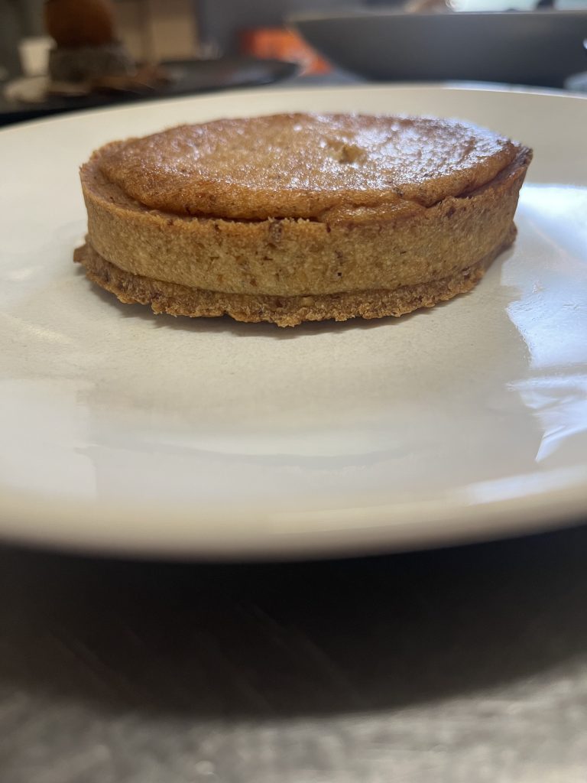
What's the camera's distance to the round tart seen at (300, 217)? Roughly is fine. Tell me briefly. Around 8 in.
Could you tell me how long the round tart seen at (300, 217) is in the real world? Roughly is fine. Answer in a sentence. I make the round tart seen at (300, 217) about 3 in.
